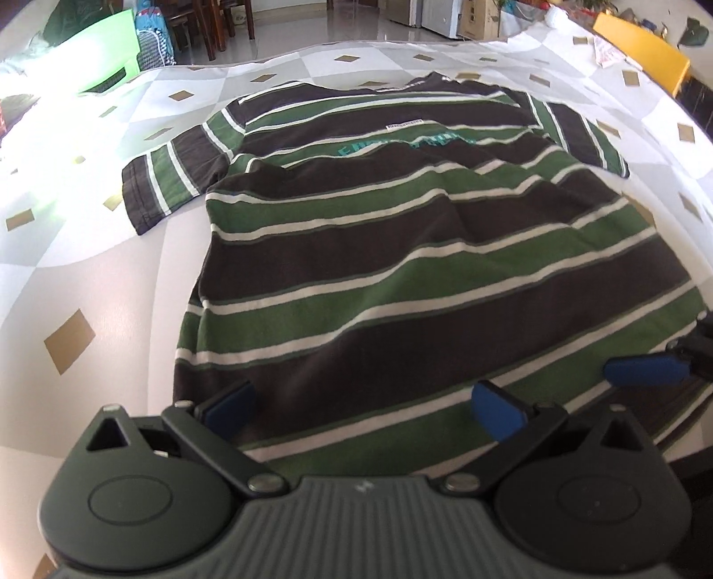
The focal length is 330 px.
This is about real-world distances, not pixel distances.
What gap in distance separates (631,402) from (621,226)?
0.131 m

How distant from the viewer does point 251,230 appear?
202 mm

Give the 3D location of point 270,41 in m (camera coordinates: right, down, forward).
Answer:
(-0.683, -1.957, 1.785)

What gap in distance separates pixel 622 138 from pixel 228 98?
2.179ft

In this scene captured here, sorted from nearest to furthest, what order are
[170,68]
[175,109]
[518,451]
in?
[518,451] → [175,109] → [170,68]

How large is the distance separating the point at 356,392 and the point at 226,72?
791 mm

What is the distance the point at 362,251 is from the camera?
19.9 centimetres

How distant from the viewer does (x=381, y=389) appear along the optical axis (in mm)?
148

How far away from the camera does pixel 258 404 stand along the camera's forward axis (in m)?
0.146

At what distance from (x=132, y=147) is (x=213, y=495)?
527 mm

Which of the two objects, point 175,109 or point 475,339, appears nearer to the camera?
point 475,339

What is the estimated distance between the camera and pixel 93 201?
0.282 m

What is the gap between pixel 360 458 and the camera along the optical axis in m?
0.132

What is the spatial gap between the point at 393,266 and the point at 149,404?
0.162 metres

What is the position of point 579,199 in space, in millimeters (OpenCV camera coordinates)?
(166, -83, 206)

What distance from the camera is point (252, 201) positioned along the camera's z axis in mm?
218

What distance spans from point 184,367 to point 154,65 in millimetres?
1746

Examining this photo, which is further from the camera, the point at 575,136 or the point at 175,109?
the point at 175,109

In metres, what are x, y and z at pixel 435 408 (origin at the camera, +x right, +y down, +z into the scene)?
(0.032, 0.046, 0.143)

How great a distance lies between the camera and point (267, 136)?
0.286m

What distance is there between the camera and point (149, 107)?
17.55 inches

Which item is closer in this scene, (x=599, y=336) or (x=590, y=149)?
(x=599, y=336)

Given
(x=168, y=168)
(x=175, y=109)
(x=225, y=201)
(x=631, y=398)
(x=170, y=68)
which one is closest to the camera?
(x=631, y=398)
